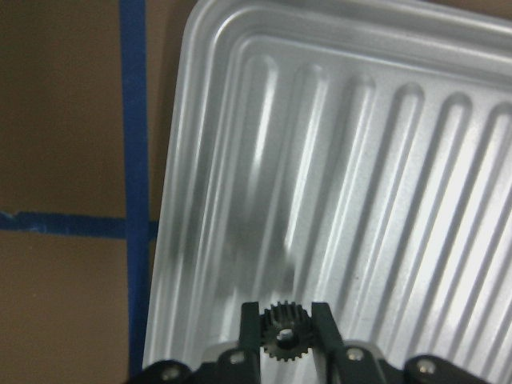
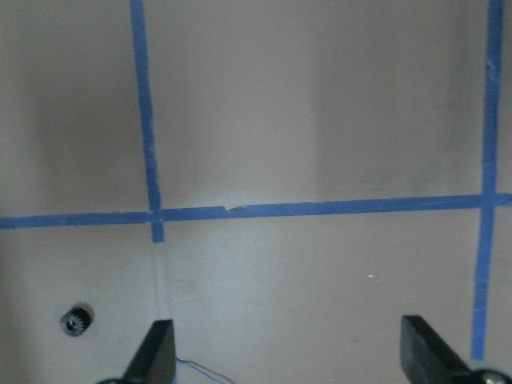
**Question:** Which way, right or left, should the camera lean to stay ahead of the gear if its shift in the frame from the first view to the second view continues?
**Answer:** Left.

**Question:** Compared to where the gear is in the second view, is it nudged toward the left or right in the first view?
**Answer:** Right.

